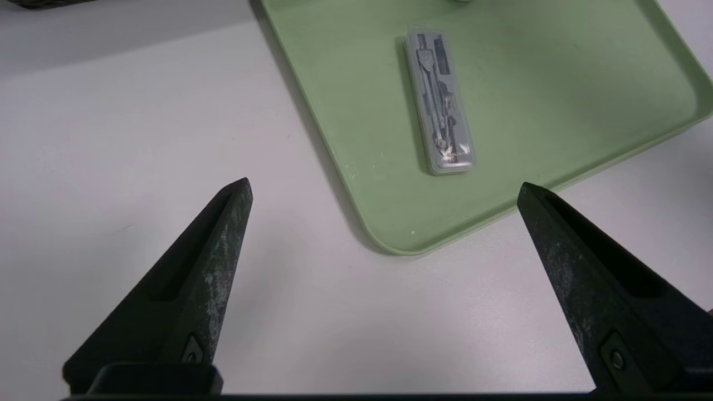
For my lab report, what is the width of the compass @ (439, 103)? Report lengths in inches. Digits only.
1.5

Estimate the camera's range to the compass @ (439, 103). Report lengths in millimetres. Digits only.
280

